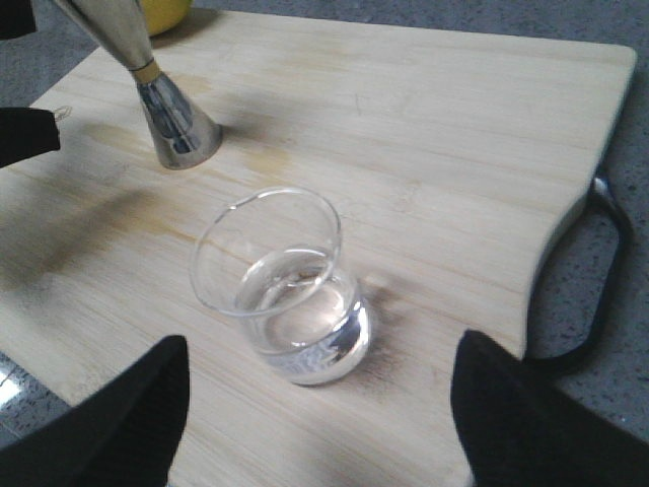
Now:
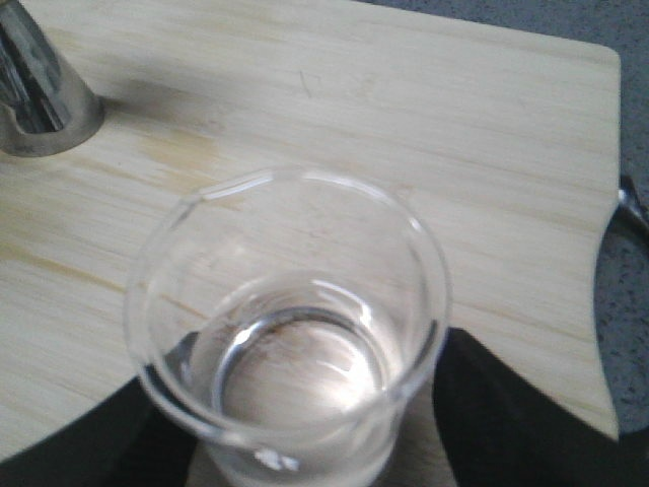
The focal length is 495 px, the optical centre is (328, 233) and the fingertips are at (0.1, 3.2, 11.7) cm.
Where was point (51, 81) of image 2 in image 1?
[186, 121]
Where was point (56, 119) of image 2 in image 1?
[191, 145]
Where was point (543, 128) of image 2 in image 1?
[541, 129]
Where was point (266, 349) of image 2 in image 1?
[296, 286]
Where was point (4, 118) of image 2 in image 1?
[164, 146]
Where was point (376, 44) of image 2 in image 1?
[419, 64]
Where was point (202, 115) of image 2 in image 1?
[283, 134]
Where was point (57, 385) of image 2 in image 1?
[184, 303]
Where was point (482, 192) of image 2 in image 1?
[473, 184]
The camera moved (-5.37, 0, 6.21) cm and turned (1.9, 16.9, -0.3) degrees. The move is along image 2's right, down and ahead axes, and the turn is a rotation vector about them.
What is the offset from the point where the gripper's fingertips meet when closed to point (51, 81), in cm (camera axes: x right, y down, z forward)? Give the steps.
Match in image 1: (186, 121)
Lens distortion: small
With the camera's turn undone = (186, 121) rotated by (-1.9, -16.9, 0.3) degrees = (10, 122)
Disparity in x = 10 - 51 = -41 px
Pixels from centre = 10 - 328 = -318 px
Depth = (focal length * move right - pixels from centre * move ahead) / disparity = (495 * (-5.37) - (-318) * 6.21) / (-41) = (-2658.15 - (-1974.78)) / (-41) = -683.37 / (-41) = 16.7 cm
Right of the camera = (x - centre x) * depth / focal length = (51 - 328) * 16.7 / 495 = -9.3 cm
Down from the camera = (y - centre y) * depth / focal length = (81 - 233) * 16.7 / 495 = -5.1 cm
From the fingertips = (right, down, depth) - fingertips = (-9.3, -5.1, 16.7) - (0.1, 3.2, 11.7) = (-9.4, -8.3, 5.0) cm
If I closed now, would that point be between the fingertips? no
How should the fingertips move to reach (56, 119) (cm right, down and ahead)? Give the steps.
Match in image 1: (191, 145)
Lens distortion: small
With the camera's turn undone = (191, 145) rotated by (-1.9, -16.9, 0.3) degrees = (16, 150)
Disparity in x = 16 - 56 = -40 px
Pixels from centre = 16 - 328 = -312 px
Depth = (focal length * move right - pixels from centre * move ahead) / disparity = (495 * (-5.37) - (-312) * 6.21) / (-40) = (-2658.15 - (-1937.52)) / (-40) = -720.63 / (-40) = 18.0 cm
Right of the camera = (x - centre x) * depth / focal length = (56 - 328) * 18.0 / 495 = -9.9 cm
Down from the camera = (y - centre y) * depth / focal length = (119 - 233) * 18.0 / 495 = -4.1 cm
From the fingertips = (right, down, depth) - fingertips = (-9.9, -4.1, 18.0) - (0.1, 3.2, 11.7) = (-10.0, -7.3, 6.3) cm
If I closed now, would that point be between the fingertips? no
